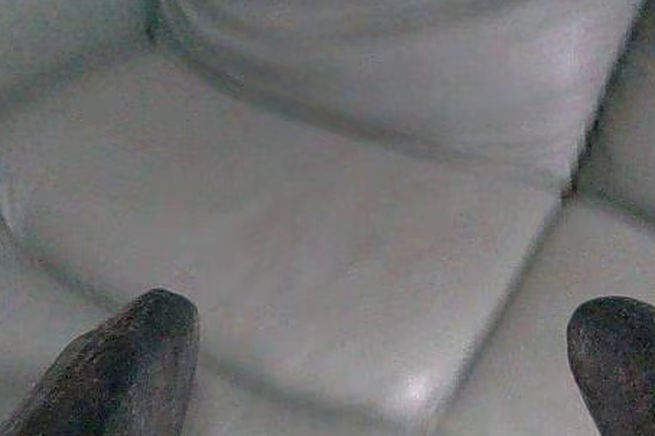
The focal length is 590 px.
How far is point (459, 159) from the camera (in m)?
0.55
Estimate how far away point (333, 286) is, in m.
0.45
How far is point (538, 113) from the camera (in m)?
0.52
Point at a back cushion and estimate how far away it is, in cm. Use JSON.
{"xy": [469, 48], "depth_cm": 50.2}
